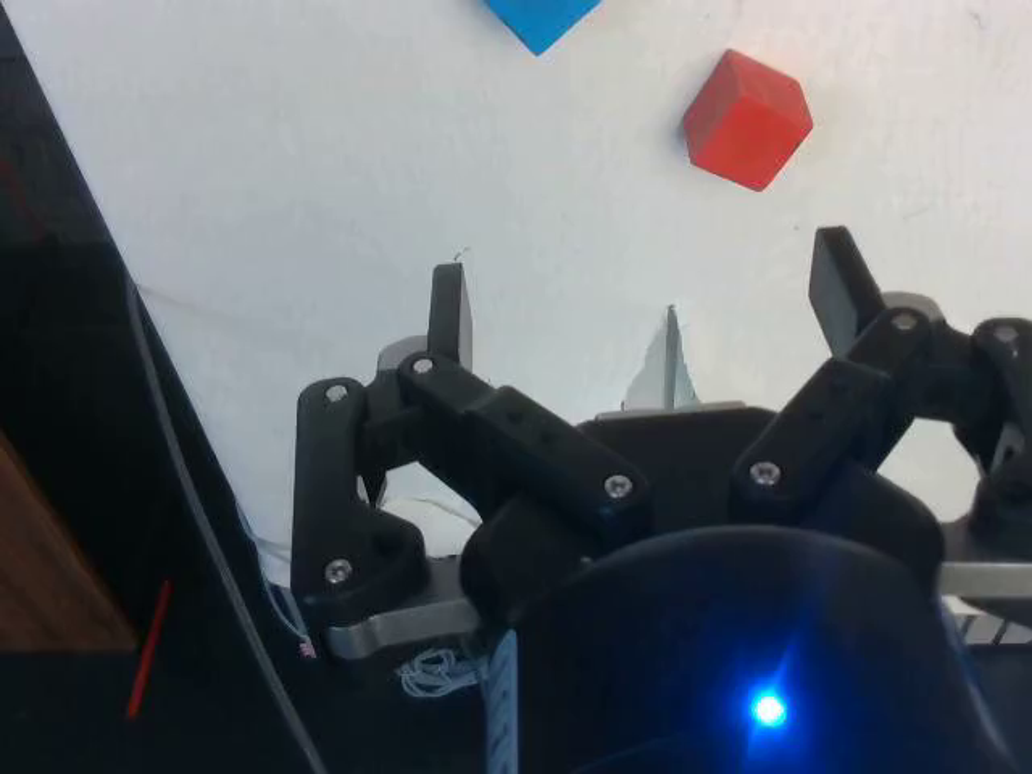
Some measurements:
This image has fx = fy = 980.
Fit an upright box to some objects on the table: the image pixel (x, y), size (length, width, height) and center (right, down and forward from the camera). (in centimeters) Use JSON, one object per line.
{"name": "red cube", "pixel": [749, 118], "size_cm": [5.2, 5.1, 5.2], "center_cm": [13.0, -15.5, 56.3]}

